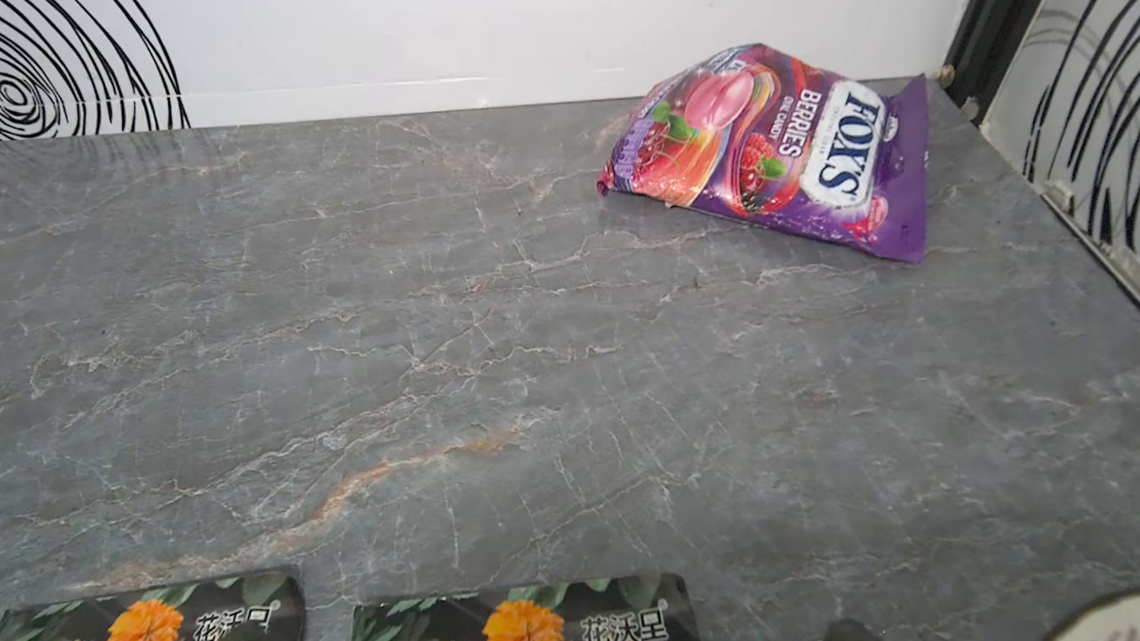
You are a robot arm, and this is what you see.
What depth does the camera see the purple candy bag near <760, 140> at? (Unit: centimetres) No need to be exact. 31
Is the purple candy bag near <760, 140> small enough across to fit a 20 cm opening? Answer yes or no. yes
